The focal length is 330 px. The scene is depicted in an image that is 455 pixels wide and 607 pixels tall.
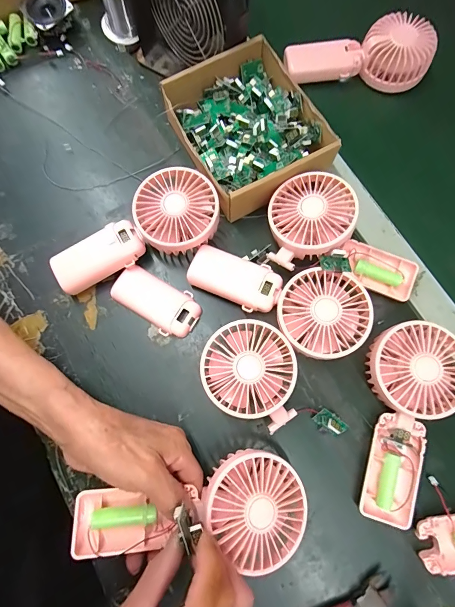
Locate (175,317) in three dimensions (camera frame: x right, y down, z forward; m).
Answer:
(-0.054, 0.015, 0.345)

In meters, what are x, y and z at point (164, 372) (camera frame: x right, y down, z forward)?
(-0.066, 0.072, 0.347)

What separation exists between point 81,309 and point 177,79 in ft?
0.90

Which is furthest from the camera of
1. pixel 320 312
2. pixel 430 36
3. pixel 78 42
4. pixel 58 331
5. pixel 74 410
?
pixel 78 42

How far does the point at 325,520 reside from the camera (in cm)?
31.6

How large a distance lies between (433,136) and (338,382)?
0.39m

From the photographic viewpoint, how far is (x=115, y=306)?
36.1 cm

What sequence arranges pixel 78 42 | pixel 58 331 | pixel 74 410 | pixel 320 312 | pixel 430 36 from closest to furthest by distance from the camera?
pixel 74 410, pixel 320 312, pixel 58 331, pixel 430 36, pixel 78 42

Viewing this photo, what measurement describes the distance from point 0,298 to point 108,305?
118 millimetres

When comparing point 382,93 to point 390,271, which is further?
point 382,93

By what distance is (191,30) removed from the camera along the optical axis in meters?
0.38

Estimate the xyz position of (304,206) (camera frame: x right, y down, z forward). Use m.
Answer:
(0.078, -0.098, 0.338)

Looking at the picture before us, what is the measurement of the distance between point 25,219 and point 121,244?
0.13 metres

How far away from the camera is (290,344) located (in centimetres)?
31.5

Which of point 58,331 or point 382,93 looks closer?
point 58,331

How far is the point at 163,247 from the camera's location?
0.34 meters

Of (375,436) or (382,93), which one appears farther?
(382,93)

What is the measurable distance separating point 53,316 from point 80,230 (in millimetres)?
100

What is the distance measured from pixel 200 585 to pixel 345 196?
1.104ft

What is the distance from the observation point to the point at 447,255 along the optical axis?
1.794 ft

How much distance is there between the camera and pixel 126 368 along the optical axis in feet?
1.15

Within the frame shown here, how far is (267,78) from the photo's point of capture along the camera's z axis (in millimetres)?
399

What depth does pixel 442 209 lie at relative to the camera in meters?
0.53
